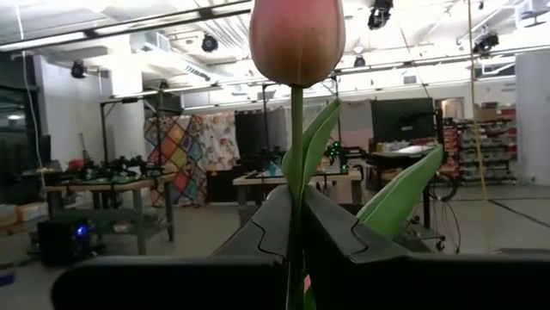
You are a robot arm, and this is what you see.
Operator: Distance of the surface at column 335, row 174 relative to the surface at column 429, row 126 (metres)? Return JSON.
Robot: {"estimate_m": 1.10}
Operator: Is the pink tulip less than 0.06 m away from where the picture was taken? Return JSON.
Robot: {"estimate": false}
